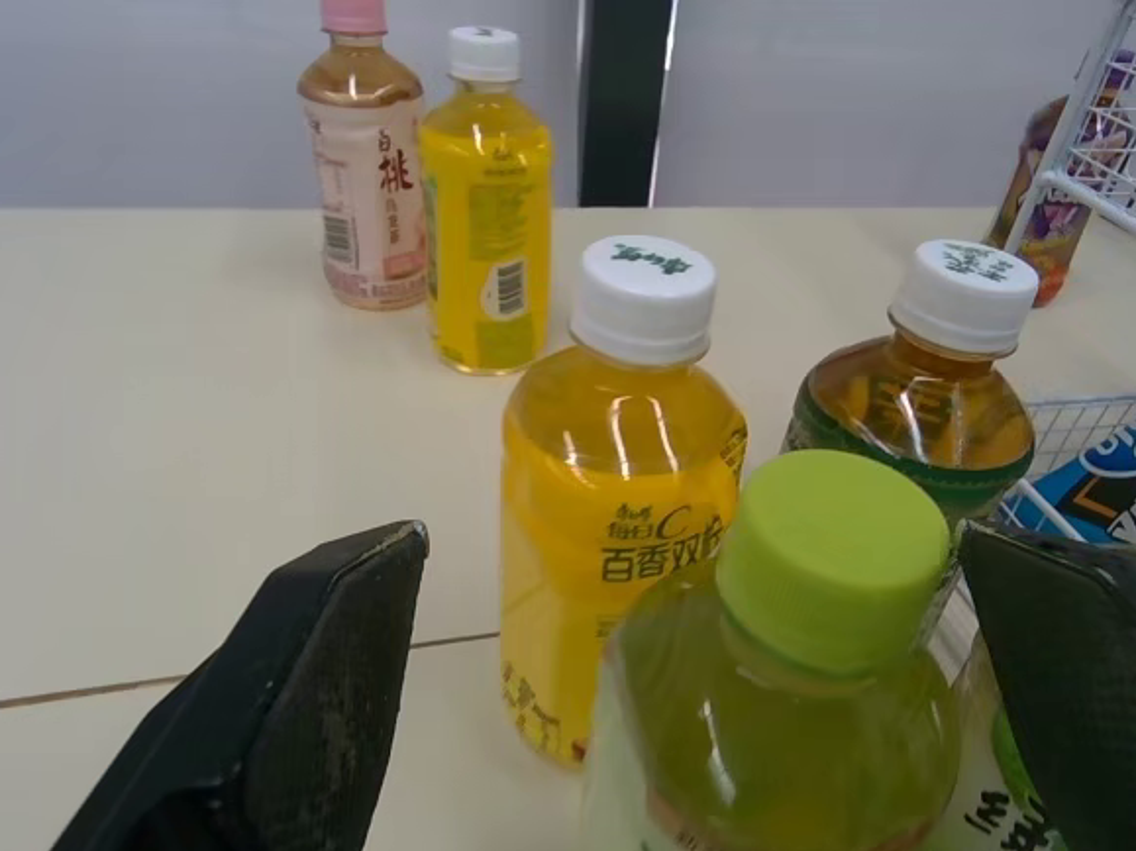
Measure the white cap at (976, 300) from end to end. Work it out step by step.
Real size: about 2.9 cm
Edges: (907, 272), (1025, 321)
Size in pixels = sqrt((1025 - 907)^2 + (321 - 272)^2) = 128 px
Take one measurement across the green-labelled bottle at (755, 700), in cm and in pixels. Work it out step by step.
Real size: about 5.6 cm
Edges: (602, 684), (957, 721)
Size in pixels = sqrt((957 - 602)^2 + (721 - 684)^2) = 357 px
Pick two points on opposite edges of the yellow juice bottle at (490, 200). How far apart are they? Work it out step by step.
Real size: about 5.7 cm
Edges: (426, 200), (550, 200)
Size in pixels = 550 - 426 = 124 px
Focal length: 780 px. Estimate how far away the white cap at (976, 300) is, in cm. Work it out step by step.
Depth = focal length * real size / size in pixels = 780 * 2.9 / 128 = 17.7 cm
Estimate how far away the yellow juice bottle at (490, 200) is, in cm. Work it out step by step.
Depth = focal length * real size / size in pixels = 780 * 5.7 / 124 = 35.9 cm
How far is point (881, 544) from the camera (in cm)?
9.4
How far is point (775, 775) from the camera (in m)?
0.107
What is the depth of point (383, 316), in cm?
44.5
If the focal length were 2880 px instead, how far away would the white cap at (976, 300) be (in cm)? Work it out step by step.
Depth = focal length * real size / size in pixels = 2880 * 2.9 / 128 = 65.2 cm
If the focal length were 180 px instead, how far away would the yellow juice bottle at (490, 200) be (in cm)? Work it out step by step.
Depth = focal length * real size / size in pixels = 180 * 5.7 / 124 = 8.3 cm
